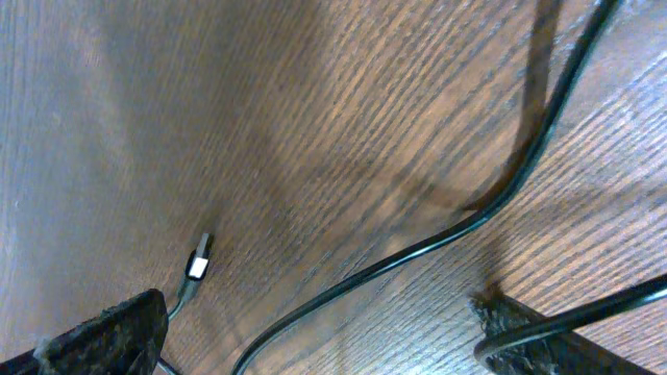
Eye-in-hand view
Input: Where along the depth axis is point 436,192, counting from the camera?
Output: 9.4 centimetres
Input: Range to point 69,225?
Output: 17.8 centimetres
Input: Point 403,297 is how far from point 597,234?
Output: 5.5 centimetres
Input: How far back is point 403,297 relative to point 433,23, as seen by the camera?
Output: 2.6 centimetres
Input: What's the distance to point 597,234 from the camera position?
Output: 8.1 centimetres
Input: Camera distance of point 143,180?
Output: 14.3 centimetres
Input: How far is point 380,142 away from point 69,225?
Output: 17.7 centimetres
